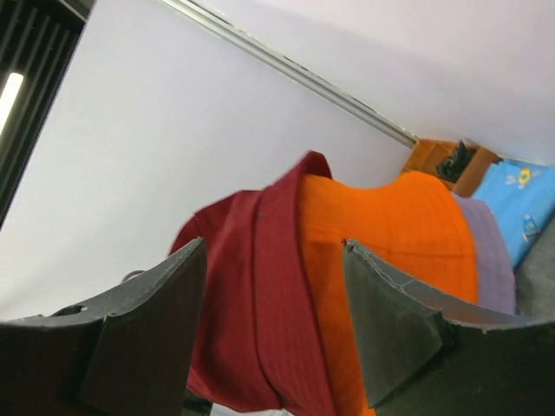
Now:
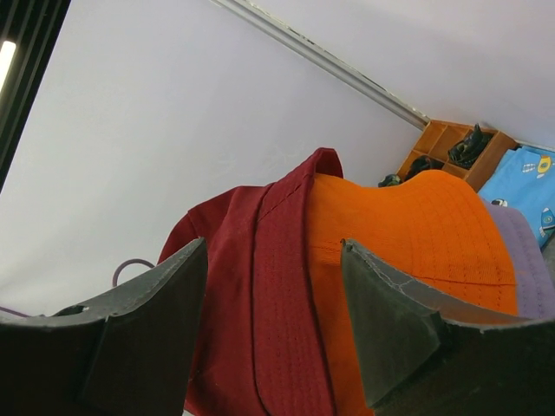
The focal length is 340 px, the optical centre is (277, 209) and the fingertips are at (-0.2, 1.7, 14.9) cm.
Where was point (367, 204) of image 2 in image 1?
[352, 201]
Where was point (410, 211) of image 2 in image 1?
[390, 202]
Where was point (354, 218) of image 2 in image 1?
[341, 208]
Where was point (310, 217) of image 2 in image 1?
[302, 207]
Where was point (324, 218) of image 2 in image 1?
[315, 207]
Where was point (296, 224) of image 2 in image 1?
[290, 215]
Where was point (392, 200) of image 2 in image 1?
[374, 197]
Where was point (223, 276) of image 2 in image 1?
[226, 262]
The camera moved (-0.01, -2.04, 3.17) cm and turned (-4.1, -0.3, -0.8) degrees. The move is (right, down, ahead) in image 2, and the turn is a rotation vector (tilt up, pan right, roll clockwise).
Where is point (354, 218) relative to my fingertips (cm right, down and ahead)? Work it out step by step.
In image 1: (341, 208)
Lens distortion: small
Without the rotation = (341, 208) rotated by (4.1, 0.3, 0.8) degrees = (343, 185)
Disparity in y = 185 - 218 = -33 px
Pixels from centre = 185 - 209 = -24 px
Depth = (focal length * move down - pixels from centre * move ahead) / disparity = (340 * (-2.04) - (-24) * 3.17) / (-33) = (-693.6 - (-76.08)) / (-33) = -617.52 / (-33) = 18.7 cm
Right of the camera = (x - centre x) * depth / focal length = (354 - 277) * 18.7 / 340 = 4.2 cm
Down from the camera = (y - centre y) * depth / focal length = (218 - 209) * 18.7 / 340 = 0.5 cm
From the fingertips = (right, down, depth) - fingertips = (4.2, 0.5, 18.7) - (-0.2, 1.7, 14.9) = (4.4, -1.2, 3.8) cm
Is that point where the fingertips would close? no
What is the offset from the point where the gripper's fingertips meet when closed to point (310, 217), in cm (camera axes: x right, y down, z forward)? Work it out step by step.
In image 1: (302, 207)
Lens distortion: small
Without the rotation = (302, 207) rotated by (4.1, 0.3, 0.8) degrees = (304, 183)
Disparity in y = 183 - 217 = -34 px
Pixels from centre = 183 - 209 = -26 px
Depth = (focal length * move down - pixels from centre * move ahead) / disparity = (340 * (-2.04) - (-26) * 3.17) / (-34) = (-693.6 - (-82.42)) / (-34) = -611.18 / (-34) = 18.0 cm
Right of the camera = (x - centre x) * depth / focal length = (310 - 277) * 18.0 / 340 = 1.7 cm
Down from the camera = (y - centre y) * depth / focal length = (217 - 209) * 18.0 / 340 = 0.4 cm
From the fingertips = (right, down, depth) - fingertips = (1.7, 0.4, 18.0) - (-0.2, 1.7, 14.9) = (1.9, -1.3, 3.1) cm
Is that point where the fingertips would close? no
